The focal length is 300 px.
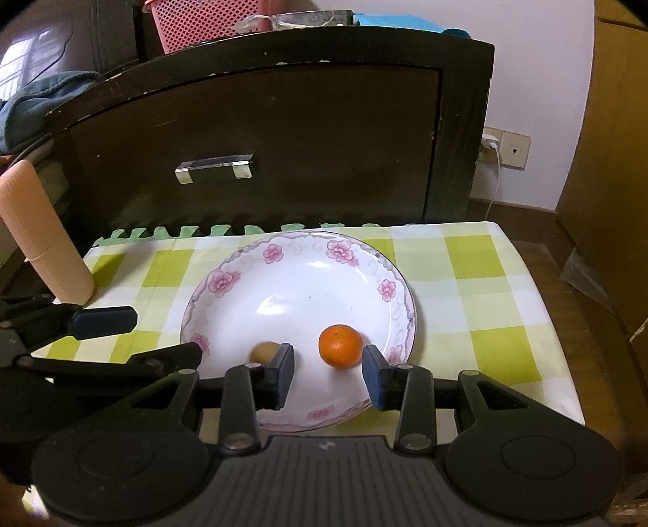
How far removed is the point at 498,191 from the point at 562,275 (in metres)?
0.29

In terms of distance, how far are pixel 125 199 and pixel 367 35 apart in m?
0.35

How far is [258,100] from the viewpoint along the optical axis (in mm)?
243

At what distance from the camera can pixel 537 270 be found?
2.172ft

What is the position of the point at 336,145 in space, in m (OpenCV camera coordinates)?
(0.010, -0.131, 0.272)

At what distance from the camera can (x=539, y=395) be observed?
182 millimetres

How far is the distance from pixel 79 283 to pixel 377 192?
355 millimetres

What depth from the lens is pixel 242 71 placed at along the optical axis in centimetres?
22.1

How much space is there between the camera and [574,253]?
576 millimetres

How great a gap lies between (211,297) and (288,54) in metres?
0.23

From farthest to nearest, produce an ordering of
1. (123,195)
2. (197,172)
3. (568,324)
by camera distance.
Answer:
1. (568,324)
2. (123,195)
3. (197,172)

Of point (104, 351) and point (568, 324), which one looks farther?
point (568, 324)

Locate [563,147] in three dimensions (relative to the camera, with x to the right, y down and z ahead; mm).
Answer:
(613, -345, 539)

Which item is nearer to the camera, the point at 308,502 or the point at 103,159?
the point at 308,502

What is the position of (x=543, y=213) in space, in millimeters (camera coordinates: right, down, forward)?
(611, -190, 671)

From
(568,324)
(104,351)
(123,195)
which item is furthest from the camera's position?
(568,324)

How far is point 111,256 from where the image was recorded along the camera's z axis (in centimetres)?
33.6

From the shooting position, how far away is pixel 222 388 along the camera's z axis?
8.8 centimetres

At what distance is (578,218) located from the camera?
0.55 metres

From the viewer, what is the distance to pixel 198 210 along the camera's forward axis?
1.118 feet

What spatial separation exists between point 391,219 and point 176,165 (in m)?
0.25

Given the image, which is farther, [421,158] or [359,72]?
[421,158]

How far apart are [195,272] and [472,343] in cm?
27.9
